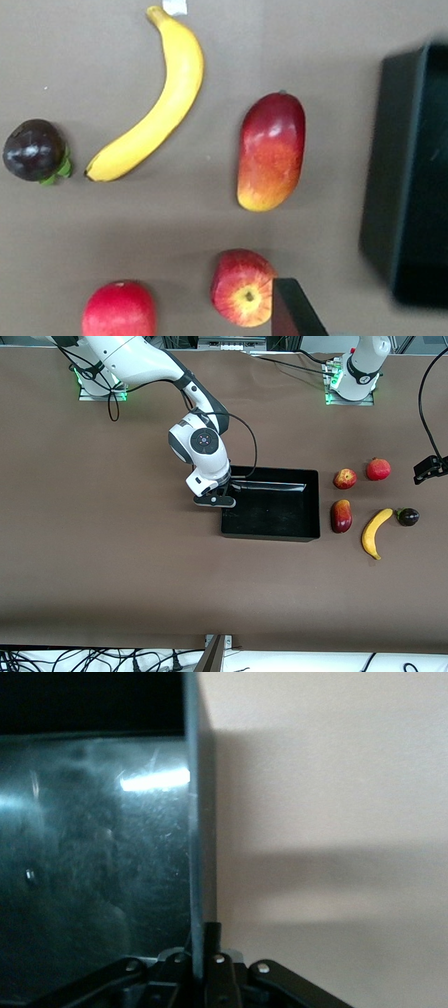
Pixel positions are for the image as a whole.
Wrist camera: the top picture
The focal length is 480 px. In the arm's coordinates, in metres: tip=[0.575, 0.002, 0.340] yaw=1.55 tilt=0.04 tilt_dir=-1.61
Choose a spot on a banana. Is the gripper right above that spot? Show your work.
Banana: pixel (177, 94)
Spot straight below the gripper: (166, 139)
Gap right in the picture ≈ 0.013 m
Gap up in the picture ≈ 0.050 m
Picture right, in the arm's axes = (cos(yaw), sin(yaw)) = (cos(1.55), sin(1.55)) = (0.021, 1.000)
Picture up, in the arm's axes = (-sin(yaw), cos(yaw)) = (-1.000, 0.021)
Move = gap right * picture right + gap up * picture up = 0.013 * (0.021, 1.000) + 0.050 * (-1.000, 0.021) = (-0.050, 0.014) m
Goal = tip + move = (0.575, 0.002) + (-0.050, 0.014) = (0.525, 0.016) m
Length of the move = sqrt((-0.050)^2 + 0.014^2) = 0.052 m
Lined up (within 0.02 m)? 0.052 >= 0.02, so no
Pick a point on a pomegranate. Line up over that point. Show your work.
Pomegranate: pixel (119, 320)
Spot straight below the gripper: (166, 139)
Gap right in the picture ≈ -0.047 m
Gap up in the picture ≈ -0.168 m
Picture right, in the arm's axes = (cos(yaw), sin(yaw)) = (cos(1.55), sin(1.55)) = (0.021, 1.000)
Picture up, in the arm's axes = (-sin(yaw), cos(yaw)) = (-1.000, 0.021)
Move = gap right * picture right + gap up * picture up = -0.047 * (0.021, 1.000) + (-0.168) * (-1.000, 0.021) = (0.167, -0.051) m
Goal = tip + move = (0.575, 0.002) + (0.167, -0.051) = (0.742, -0.049) m
Length of the move = sqrt(0.167^2 + (-0.051)^2) = 0.175 m
Lined up already (within 0.02 m)? 0.175 >= 0.02, so no
